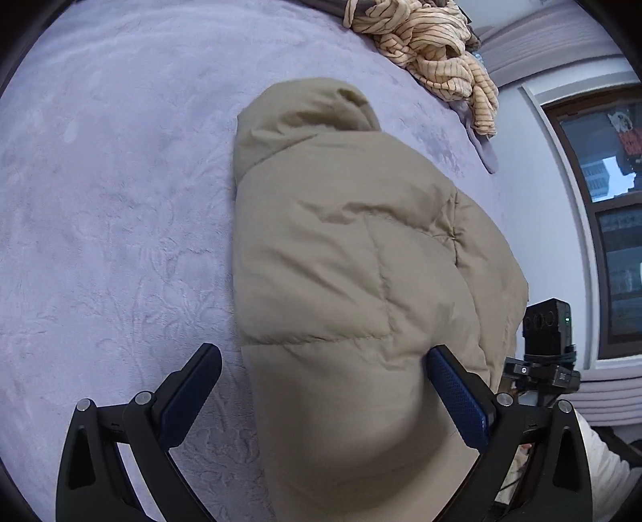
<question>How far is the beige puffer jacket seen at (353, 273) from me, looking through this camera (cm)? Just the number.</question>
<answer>10.6</answer>
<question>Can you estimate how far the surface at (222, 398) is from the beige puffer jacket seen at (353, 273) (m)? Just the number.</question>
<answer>0.118</answer>
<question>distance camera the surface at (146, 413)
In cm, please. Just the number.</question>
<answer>5.2</answer>
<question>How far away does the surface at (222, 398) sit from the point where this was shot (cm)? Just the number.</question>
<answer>13.7</answer>
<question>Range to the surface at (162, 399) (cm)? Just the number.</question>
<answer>6.1</answer>
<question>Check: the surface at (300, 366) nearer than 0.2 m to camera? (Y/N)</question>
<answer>Y</answer>
